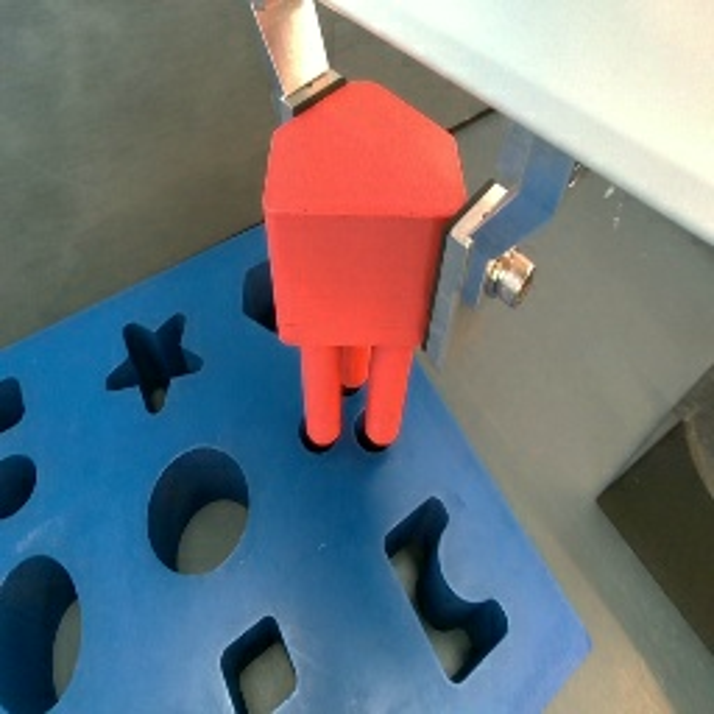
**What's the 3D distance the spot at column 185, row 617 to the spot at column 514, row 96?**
The direct distance between the spot at column 185, row 617 and the spot at column 514, row 96 works out to 17.1 cm.

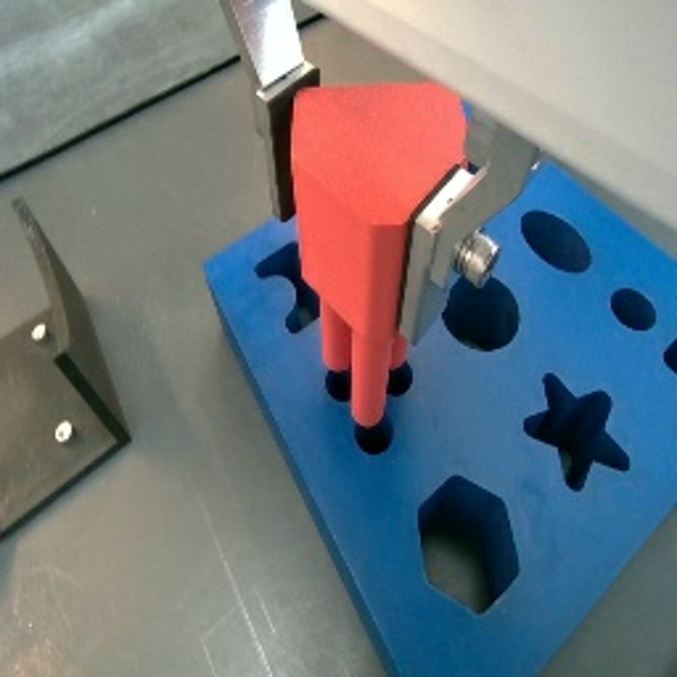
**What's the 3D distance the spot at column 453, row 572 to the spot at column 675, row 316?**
The direct distance between the spot at column 453, row 572 and the spot at column 675, row 316 works out to 15.6 cm.

